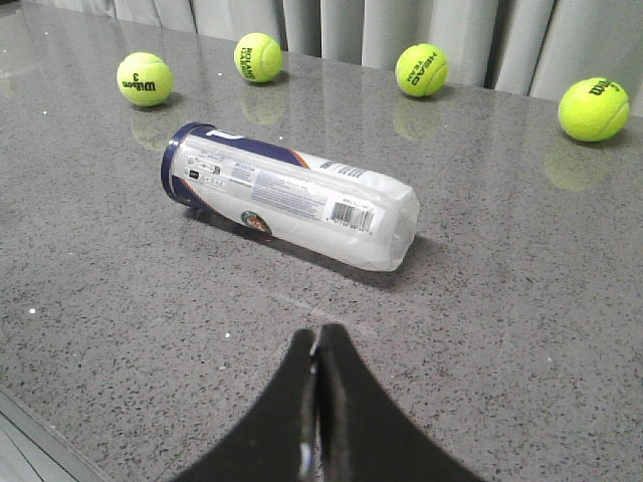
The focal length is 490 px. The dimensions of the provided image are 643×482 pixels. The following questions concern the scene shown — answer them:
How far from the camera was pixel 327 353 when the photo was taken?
3.81 inches

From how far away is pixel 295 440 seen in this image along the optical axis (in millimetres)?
70

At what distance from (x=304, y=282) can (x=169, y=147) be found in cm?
17.4

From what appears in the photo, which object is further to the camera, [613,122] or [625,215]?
[613,122]

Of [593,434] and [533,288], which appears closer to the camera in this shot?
[593,434]

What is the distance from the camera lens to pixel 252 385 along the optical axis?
31.2 cm

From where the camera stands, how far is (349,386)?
0.085 m

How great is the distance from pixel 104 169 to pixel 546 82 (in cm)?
54.4

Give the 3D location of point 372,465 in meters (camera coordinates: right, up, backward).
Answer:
(0.007, -0.030, -0.063)

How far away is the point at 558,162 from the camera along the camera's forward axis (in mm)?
517

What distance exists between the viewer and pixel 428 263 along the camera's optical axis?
0.399 meters

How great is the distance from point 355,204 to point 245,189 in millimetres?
96

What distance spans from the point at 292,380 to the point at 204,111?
0.610 meters

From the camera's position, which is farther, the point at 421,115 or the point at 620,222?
the point at 421,115

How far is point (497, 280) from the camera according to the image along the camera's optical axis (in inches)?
14.95

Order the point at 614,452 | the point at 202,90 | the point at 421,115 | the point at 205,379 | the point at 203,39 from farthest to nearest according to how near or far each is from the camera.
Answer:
the point at 203,39, the point at 202,90, the point at 421,115, the point at 205,379, the point at 614,452

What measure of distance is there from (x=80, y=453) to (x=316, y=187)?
0.228m

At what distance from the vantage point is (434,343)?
1.094 feet

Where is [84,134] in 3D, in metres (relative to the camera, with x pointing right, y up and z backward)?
(-0.286, 0.117, -0.610)

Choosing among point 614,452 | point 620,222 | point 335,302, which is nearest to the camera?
point 614,452

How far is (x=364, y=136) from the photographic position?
58.1 centimetres

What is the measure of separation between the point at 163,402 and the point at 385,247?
0.589ft

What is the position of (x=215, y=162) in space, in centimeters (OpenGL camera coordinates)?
(-8.7, 5.7, -41.7)
